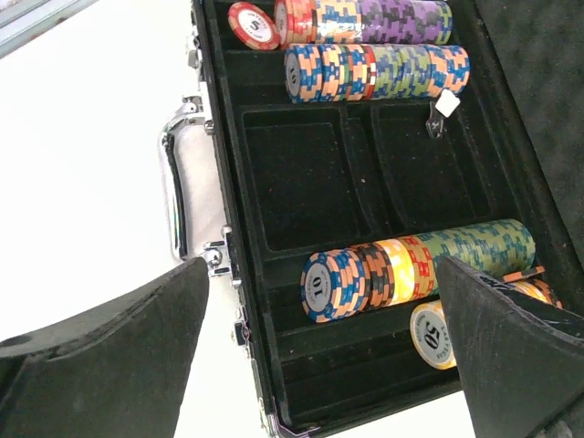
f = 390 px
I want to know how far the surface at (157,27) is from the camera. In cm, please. Somewhere near 29.5cm.
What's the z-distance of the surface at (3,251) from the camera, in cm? Its depth is about 22.9cm.
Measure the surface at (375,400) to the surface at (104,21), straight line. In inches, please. The distance is about 12.2in.
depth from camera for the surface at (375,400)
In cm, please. Roughly 21.7cm.
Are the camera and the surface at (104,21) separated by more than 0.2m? yes
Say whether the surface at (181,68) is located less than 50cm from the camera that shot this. yes
